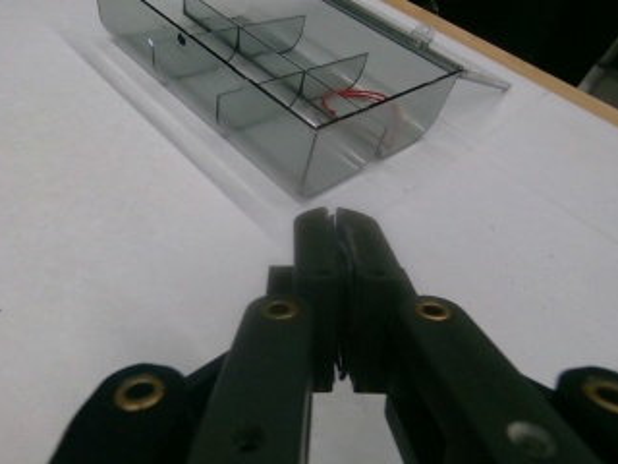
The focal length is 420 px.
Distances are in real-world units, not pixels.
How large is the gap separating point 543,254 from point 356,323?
0.174 metres

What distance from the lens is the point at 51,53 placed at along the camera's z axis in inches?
9.53

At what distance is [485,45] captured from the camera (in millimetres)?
457

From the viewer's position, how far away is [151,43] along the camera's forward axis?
0.226 meters

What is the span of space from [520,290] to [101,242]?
182 mm

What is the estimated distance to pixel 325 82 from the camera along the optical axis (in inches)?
10.11

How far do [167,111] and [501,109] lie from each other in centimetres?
23.9

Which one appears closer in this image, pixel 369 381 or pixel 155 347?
pixel 369 381

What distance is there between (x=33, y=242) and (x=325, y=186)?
0.414 feet

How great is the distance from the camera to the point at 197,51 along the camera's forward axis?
196 mm

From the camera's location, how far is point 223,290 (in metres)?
0.160

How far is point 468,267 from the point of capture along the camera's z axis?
197 mm

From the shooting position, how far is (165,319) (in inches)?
5.77

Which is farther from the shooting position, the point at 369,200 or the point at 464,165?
the point at 464,165

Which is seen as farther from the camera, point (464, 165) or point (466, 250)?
point (464, 165)

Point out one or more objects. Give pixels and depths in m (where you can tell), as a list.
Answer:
- box (209, 103): 0.213 m
- wire (354, 95)

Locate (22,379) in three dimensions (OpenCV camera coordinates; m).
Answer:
(-0.087, 0.045, 0.124)

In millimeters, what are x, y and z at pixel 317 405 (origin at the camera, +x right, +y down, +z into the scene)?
(3, 57, 138)
